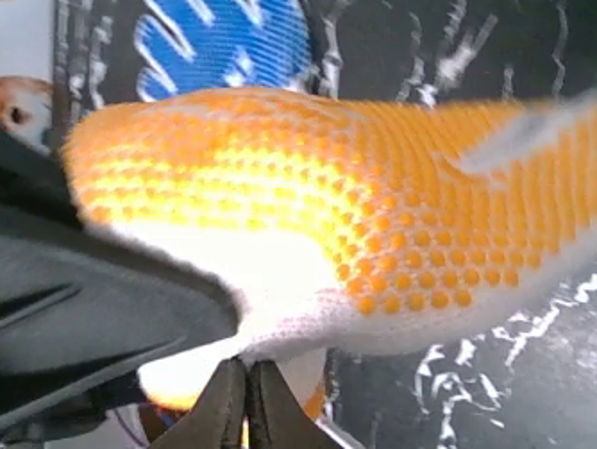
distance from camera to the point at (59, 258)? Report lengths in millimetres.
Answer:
147 mm from the camera.
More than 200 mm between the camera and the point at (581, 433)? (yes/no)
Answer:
yes
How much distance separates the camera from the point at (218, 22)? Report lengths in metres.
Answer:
Depth: 0.444 m.
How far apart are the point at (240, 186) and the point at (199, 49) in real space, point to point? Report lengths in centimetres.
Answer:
My estimate is 33.5 cm.
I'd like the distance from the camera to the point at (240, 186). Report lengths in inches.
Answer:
Approximately 5.8 in.
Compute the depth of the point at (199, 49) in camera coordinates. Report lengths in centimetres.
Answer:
Roughly 46.0 cm from the viewpoint.
